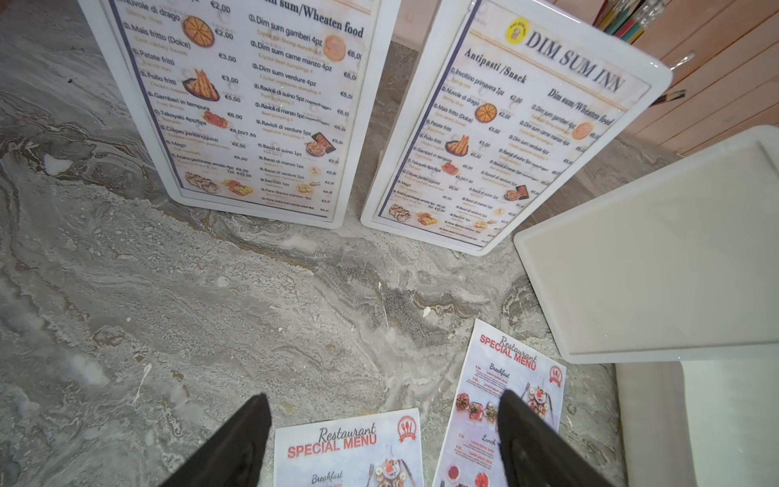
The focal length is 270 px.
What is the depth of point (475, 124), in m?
0.214
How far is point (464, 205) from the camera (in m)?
0.281
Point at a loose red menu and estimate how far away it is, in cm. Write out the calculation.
Pixel: (349, 447)
Endpoints: (274, 447), (421, 447)
Size in pixels = 421 - 274 = 147 px
Physical size: about 13.9 cm
Depth = focal length * physical size / size in pixels = 270 * 13.9 / 147 = 25.5 cm
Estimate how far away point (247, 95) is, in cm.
18.7
